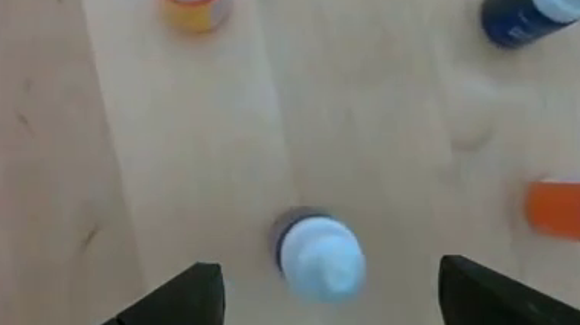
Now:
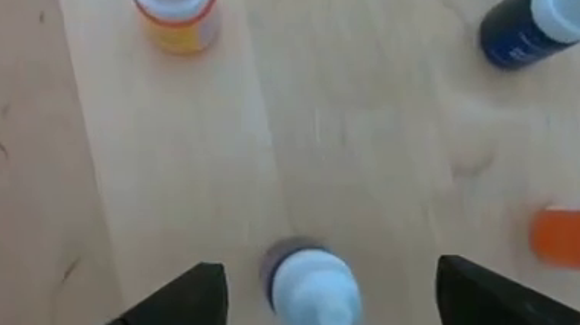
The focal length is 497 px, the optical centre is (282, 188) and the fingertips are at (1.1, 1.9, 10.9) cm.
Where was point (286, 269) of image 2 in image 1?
[293, 235]
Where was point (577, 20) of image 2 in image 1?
[574, 1]
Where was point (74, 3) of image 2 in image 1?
out of view
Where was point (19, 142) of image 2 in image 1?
[40, 116]
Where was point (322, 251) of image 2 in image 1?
[327, 219]
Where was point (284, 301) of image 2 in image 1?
[291, 265]
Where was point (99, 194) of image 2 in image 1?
[117, 166]
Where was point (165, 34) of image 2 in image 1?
[179, 13]
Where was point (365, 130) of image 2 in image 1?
[368, 106]
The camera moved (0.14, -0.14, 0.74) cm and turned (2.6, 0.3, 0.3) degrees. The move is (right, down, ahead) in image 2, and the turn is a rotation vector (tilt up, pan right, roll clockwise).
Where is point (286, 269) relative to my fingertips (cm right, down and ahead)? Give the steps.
Match in image 1: (293, 235)
Lens distortion: small
Without the rotation = (293, 235) rotated by (-2.6, -0.3, -0.3) degrees = (291, 258)
Parallax in y = 258 - 269 = -11 px
Pixels from centre = 258 - 188 = 70 px
Depth = (focal length * move down - pixels from centre * move ahead) / parallax = (497 * (-0.14) - 70 * 0.74) / (-11) = (-69.58 - 51.8) / (-11) = -121.38 / (-11) = 11.0 cm
Right of the camera = (x - centre x) * depth / focal length = (286 - 282) * 11.0 / 497 = 0.1 cm
Down from the camera = (y - centre y) * depth / focal length = (269 - 188) * 11.0 / 497 = 1.8 cm
From the fingertips = (right, down, depth) - fingertips = (0.1, 1.8, 11.0) - (1.1, 1.9, 10.9) = (-1.0, -0.1, 0.1) cm
Between the fingers? yes
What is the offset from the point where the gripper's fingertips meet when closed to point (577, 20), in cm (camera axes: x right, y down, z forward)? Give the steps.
Match in image 1: (574, 1)
Lens distortion: small
Without the rotation = (574, 1) rotated by (-2.6, -0.3, -0.3) degrees = (565, 25)
Parallax in x = 565 - 577 = -12 px
Pixels from centre = 565 - 282 = 283 px
Depth = (focal length * move right - pixels from centre * move ahead) / parallax = (497 * 0.14 - 283 * 0.74) / (-12) = (69.58 - 209.42) / (-12) = -139.84 / (-12) = 11.7 cm
Right of the camera = (x - centre x) * depth / focal length = (577 - 282) * 11.7 / 497 = 6.9 cm
Down from the camera = (y - centre y) * depth / focal length = (20 - 188) * 11.7 / 497 = -4.0 cm
From the fingertips = (right, down, depth) - fingertips = (6.9, -4.0, 11.7) - (1.1, 1.9, 10.9) = (5.8, -5.9, 0.8) cm
Between the fingers? no
